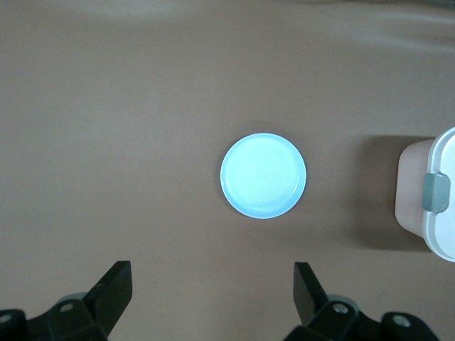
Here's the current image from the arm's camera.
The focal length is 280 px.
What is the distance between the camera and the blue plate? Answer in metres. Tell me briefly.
It's 0.613 metres away.
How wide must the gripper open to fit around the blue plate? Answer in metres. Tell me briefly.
I'd say 0.187 metres.
